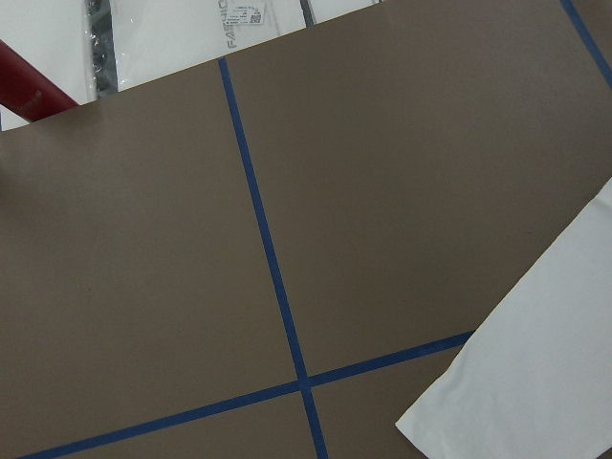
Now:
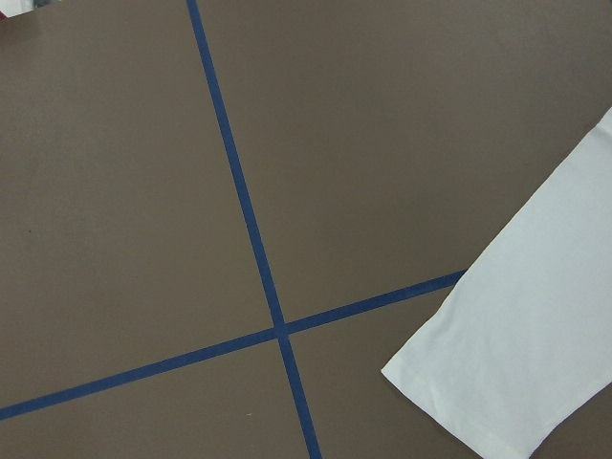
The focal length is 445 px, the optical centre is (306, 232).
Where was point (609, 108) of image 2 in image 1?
[608, 180]
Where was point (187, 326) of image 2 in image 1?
[221, 377]
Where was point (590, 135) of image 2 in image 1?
[590, 205]
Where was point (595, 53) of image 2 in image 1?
[593, 129]
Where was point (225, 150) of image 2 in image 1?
[256, 219]
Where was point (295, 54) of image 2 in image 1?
[319, 134]
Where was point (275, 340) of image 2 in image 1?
[299, 393]
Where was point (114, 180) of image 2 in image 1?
[161, 245]
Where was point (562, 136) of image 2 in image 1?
[564, 206]
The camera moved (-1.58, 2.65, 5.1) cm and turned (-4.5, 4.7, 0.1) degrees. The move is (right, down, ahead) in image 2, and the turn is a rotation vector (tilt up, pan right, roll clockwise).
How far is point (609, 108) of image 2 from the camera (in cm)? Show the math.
In image 1: (608, 180)
Lens distortion: small
With the camera's turn undone = (608, 180) rotated by (4.5, -4.7, -0.1) degrees = (560, 147)
Parallax in x = 560 - 609 = -49 px
Pixels from centre = 560 - 306 = 254 px
Depth = (focal length * move right - pixels from centre * move ahead) / parallax = (445 * (-1.58) - 254 * 5.1) / (-49) = (-703.1 - 1295.4) / (-49) = -1998.5 / (-49) = 40.8 cm
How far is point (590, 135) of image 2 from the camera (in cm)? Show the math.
In image 1: (590, 205)
Lens distortion: small
With the camera's turn undone = (590, 205) rotated by (4.5, -4.7, -0.1) degrees = (543, 171)
Parallax in x = 543 - 590 = -47 px
Pixels from centre = 543 - 306 = 237 px
Depth = (focal length * move right - pixels from centre * move ahead) / parallax = (445 * (-1.58) - 237 * 5.1) / (-47) = (-703.1 - 1208.7) / (-47) = -1911.8 / (-47) = 40.7 cm
